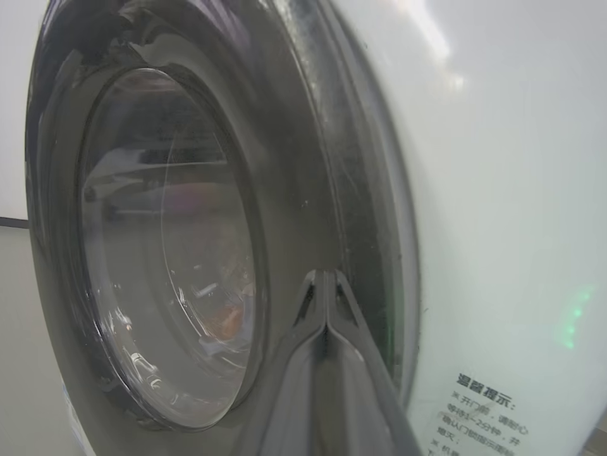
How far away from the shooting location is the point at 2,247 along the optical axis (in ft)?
3.46

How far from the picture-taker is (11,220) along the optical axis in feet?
4.00

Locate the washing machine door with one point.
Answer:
[304, 189]

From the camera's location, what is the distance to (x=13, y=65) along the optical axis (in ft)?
3.59

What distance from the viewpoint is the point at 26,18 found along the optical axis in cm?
106.0

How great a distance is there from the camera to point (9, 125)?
1.14m
